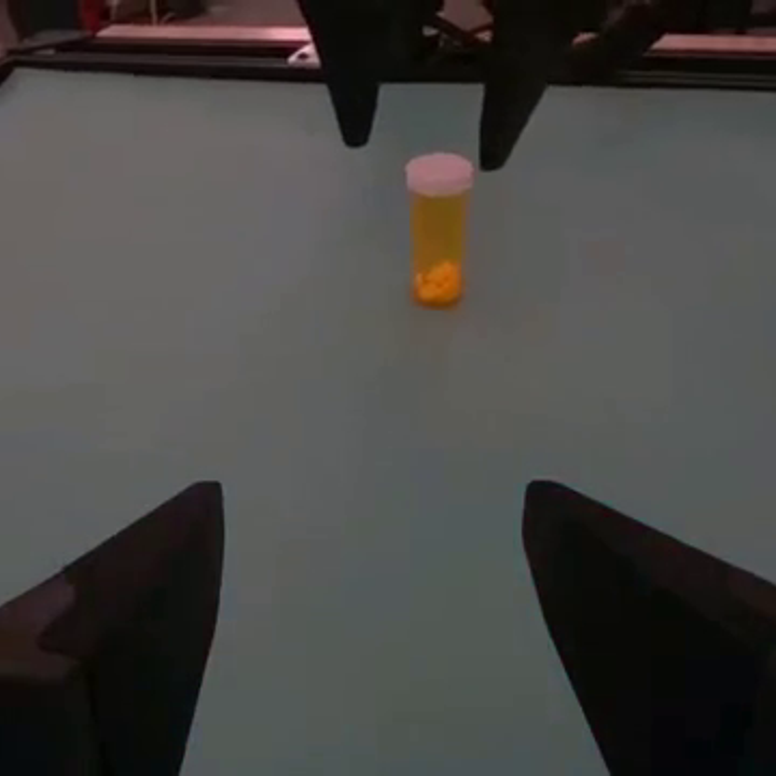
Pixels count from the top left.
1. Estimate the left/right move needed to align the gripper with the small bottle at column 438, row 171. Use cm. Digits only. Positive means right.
4.0
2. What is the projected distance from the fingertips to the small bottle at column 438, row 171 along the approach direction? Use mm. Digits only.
198
